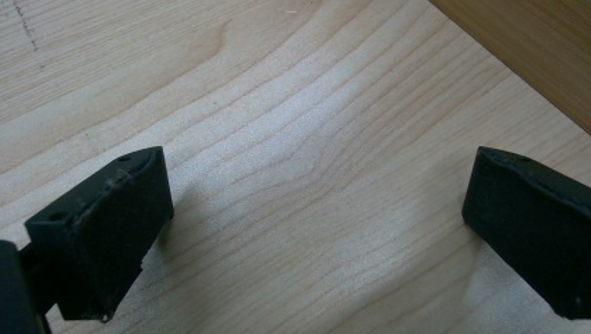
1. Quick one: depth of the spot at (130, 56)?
4.6 inches
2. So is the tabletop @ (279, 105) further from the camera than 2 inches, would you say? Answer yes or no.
yes
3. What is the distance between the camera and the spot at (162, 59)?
4.6 inches
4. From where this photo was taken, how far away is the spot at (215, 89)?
4.4 inches
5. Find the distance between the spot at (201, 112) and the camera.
4.3 inches
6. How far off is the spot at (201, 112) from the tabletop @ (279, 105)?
1.1 inches
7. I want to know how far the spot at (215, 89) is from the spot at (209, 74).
0.3 inches
